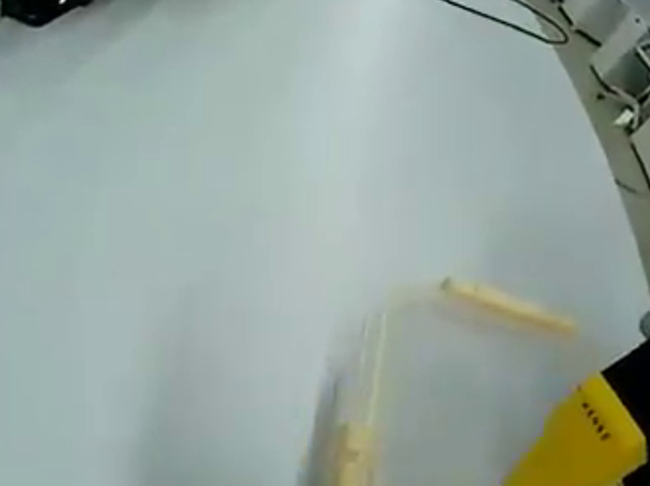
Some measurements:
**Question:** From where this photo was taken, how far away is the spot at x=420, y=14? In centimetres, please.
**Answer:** Depth: 47.1 centimetres.

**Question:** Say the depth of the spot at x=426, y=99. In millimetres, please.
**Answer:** Depth: 350 millimetres.

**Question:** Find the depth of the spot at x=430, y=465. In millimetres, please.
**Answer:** 176 millimetres.

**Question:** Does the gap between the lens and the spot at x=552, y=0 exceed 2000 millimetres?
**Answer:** yep

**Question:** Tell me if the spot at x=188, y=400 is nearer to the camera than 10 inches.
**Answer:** yep

